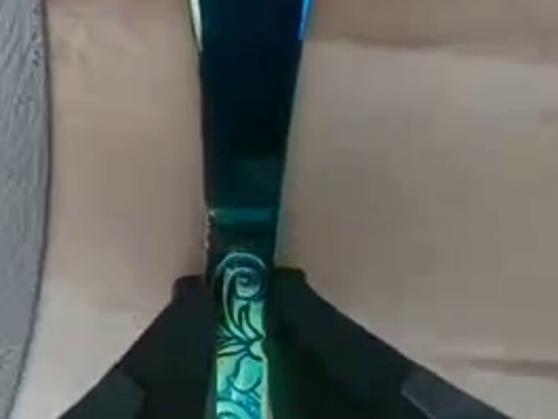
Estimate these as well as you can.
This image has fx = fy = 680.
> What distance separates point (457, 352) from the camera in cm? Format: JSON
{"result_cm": 11.5}
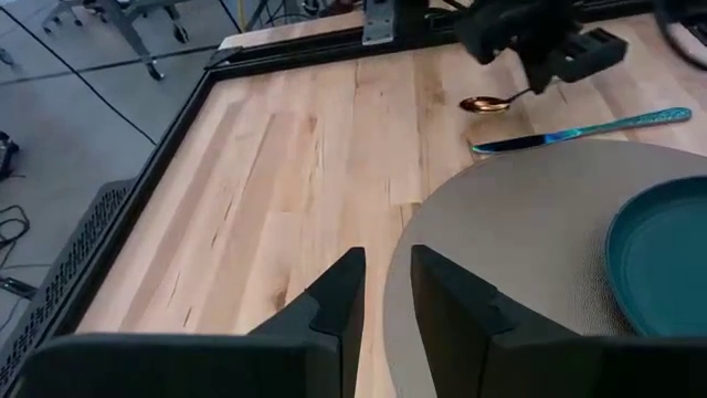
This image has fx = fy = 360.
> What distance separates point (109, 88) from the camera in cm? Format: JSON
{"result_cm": 279.4}
